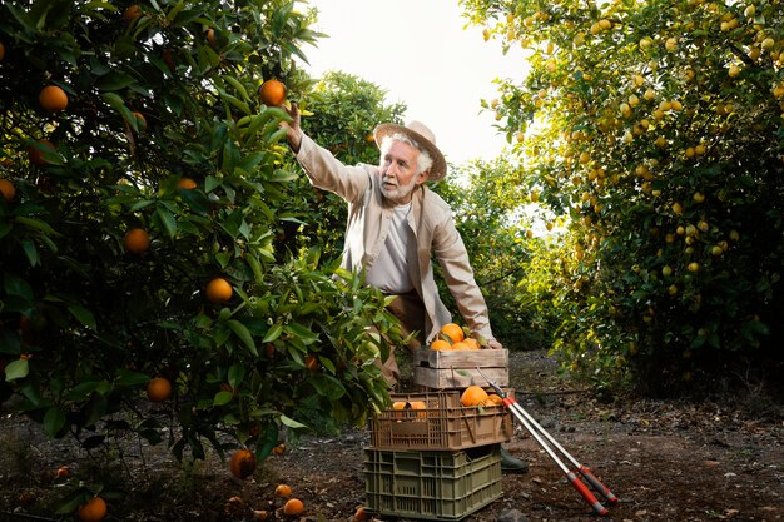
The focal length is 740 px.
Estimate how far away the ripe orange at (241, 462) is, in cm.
268.2
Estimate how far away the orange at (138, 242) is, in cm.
226.9
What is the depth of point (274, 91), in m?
2.625
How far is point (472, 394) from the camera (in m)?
3.557
